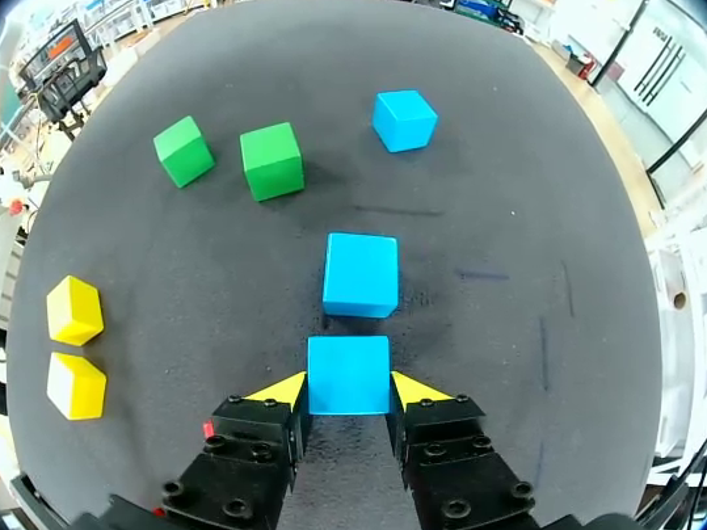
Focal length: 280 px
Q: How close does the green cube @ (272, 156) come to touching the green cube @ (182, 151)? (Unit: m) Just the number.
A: 0.03
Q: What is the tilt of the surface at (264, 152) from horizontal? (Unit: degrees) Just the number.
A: 1
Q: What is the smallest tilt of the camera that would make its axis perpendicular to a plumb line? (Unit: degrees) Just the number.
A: 69
